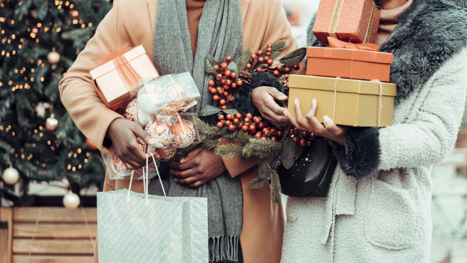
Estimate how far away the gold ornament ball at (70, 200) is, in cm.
383.8
